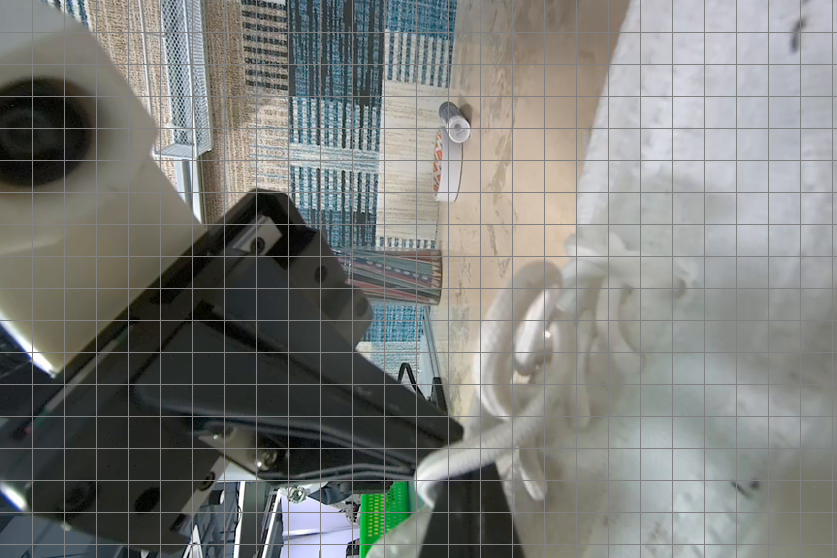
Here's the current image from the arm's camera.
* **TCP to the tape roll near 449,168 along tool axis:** 424mm
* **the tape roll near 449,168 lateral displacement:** left 20mm
